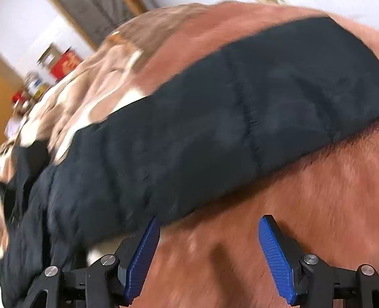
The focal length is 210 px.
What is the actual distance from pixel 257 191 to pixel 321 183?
1.84 inches

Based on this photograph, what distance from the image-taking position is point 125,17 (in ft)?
7.804

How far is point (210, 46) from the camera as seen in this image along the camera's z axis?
219 millimetres

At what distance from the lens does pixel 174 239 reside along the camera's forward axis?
165 mm

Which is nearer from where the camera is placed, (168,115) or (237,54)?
(237,54)

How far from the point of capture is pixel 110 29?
93.91 inches

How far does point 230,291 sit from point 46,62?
2.862 m

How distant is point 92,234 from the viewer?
0.177 m

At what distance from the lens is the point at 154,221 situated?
0.353 feet

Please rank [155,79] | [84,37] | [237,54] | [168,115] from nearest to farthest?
[237,54] → [168,115] → [155,79] → [84,37]

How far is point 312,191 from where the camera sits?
10.6 cm

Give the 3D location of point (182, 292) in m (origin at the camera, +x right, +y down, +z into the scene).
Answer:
(-0.008, 0.106, 0.132)

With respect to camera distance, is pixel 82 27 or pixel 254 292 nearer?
pixel 254 292

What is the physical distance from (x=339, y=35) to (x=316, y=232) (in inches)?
6.02

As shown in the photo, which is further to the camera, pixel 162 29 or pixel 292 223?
pixel 162 29

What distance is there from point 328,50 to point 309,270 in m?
0.145

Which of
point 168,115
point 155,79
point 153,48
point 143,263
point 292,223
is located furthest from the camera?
point 153,48

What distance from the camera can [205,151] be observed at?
143 mm

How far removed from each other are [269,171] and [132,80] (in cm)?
32.2

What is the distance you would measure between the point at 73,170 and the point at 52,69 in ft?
8.638

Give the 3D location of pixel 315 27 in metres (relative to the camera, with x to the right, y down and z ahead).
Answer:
(0.103, -0.111, 0.126)

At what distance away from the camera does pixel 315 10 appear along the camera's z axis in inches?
6.83

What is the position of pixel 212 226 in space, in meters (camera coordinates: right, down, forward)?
(0.017, 0.055, 0.149)
